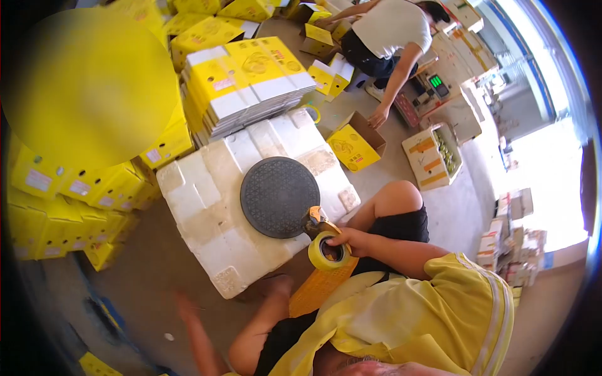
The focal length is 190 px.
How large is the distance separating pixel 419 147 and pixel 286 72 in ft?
3.492

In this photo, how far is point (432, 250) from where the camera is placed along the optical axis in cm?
36.4

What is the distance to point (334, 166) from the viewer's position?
0.681 m

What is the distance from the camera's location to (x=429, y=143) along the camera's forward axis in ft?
3.505

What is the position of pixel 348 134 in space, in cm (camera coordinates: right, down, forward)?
(22.5, -24.6, 86.8)

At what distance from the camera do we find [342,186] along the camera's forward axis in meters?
0.677

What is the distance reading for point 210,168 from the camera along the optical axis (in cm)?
51.9

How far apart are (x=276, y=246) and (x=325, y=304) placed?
0.220 metres

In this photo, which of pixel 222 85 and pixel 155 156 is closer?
pixel 155 156

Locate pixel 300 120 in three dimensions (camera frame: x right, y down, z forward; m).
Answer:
(-0.003, -0.239, 0.669)

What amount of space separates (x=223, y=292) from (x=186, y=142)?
1.432 feet

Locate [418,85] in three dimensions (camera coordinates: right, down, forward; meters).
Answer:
(1.254, -1.069, 1.556)

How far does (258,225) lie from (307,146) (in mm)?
313

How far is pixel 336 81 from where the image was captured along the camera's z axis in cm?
90.4

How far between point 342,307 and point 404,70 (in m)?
1.033

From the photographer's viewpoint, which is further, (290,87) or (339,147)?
(339,147)

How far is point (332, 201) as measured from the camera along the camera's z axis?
0.652m

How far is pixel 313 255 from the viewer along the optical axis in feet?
1.495

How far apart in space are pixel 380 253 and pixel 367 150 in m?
0.582

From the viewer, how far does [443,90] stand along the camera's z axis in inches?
44.45

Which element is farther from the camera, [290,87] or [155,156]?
[290,87]

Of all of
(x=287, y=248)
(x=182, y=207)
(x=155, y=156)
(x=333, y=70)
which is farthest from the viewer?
(x=333, y=70)

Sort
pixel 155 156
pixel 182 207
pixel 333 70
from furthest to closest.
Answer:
pixel 333 70
pixel 182 207
pixel 155 156
